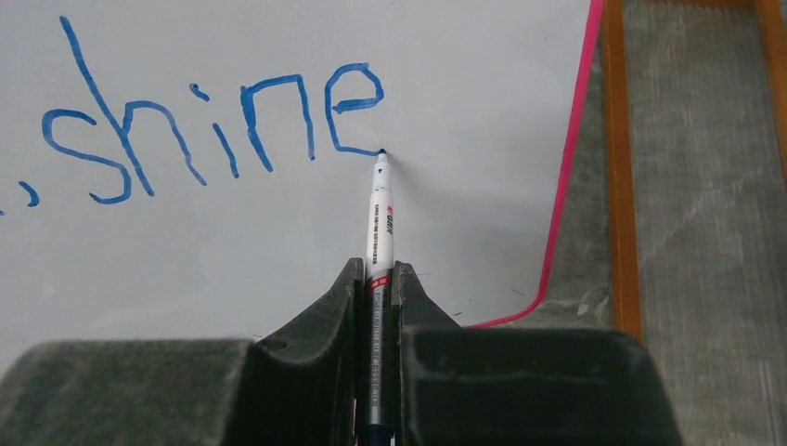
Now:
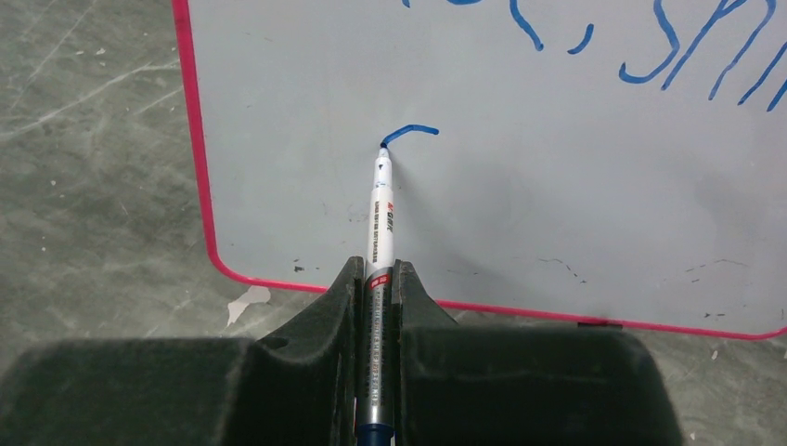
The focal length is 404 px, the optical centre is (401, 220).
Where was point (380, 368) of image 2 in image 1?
moved
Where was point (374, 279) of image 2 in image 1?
moved
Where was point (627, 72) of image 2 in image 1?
[101, 192]
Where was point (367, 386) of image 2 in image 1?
moved
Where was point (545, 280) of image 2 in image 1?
hidden
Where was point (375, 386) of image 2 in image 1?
moved
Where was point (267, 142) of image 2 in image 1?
out of view
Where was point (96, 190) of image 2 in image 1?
out of view
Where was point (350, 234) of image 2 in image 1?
hidden
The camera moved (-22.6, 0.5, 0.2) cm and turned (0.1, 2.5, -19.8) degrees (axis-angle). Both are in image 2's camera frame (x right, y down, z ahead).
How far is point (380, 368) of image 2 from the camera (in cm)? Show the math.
Same point in image 1: it moved, so can't triangulate
Depth ≈ 10.5 cm
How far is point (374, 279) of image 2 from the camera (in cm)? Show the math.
Same point in image 1: it moved, so can't triangulate
Depth ≈ 13.3 cm
